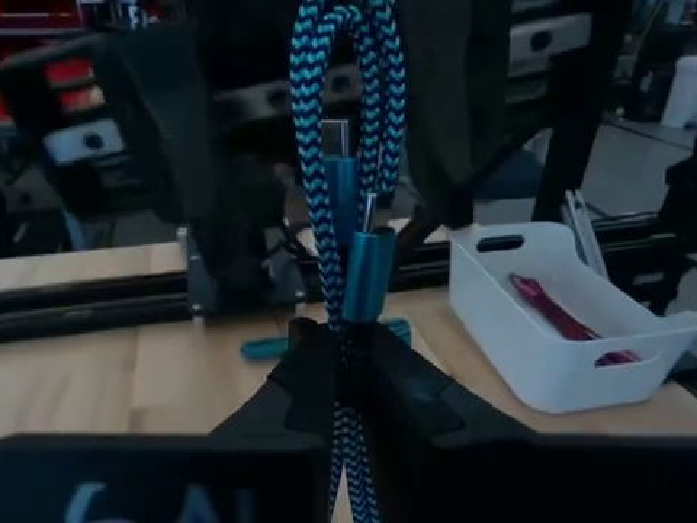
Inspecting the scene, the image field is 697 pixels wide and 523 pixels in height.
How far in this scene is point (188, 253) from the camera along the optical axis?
0.573 meters

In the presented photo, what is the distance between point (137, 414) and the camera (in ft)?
1.234

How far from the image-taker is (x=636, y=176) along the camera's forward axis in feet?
11.749

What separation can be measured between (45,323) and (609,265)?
0.673 m

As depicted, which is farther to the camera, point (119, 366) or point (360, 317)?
point (119, 366)

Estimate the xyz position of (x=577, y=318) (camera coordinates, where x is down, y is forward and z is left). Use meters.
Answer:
(0.059, 0.503, -0.234)

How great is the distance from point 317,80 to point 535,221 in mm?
537

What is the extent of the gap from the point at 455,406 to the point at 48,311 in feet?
1.709

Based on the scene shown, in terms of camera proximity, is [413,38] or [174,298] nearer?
[413,38]

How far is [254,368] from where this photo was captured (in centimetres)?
43.3

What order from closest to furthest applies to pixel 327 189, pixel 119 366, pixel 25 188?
pixel 327 189
pixel 119 366
pixel 25 188

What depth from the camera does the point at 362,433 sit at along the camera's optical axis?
9.4 centimetres

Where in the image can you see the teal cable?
(346, 175)

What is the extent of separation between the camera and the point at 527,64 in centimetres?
16.2

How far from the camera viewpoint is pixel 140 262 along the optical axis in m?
0.584

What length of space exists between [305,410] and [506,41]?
5.24 inches

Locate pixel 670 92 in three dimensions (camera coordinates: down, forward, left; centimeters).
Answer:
(-137.8, 404.3, -260.7)

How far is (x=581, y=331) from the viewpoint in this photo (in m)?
0.483
